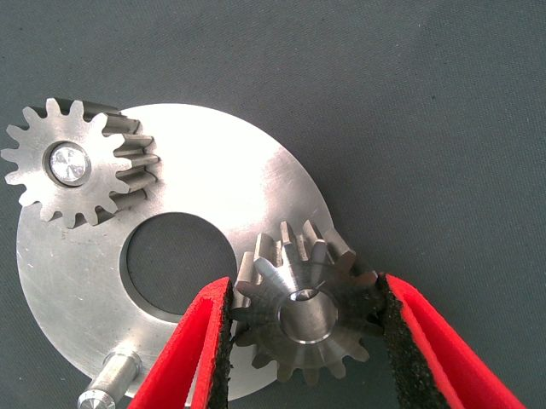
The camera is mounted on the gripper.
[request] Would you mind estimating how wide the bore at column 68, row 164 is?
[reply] Something like 1.2 centimetres.
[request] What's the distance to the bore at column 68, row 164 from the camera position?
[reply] About 10.3 centimetres from the camera.
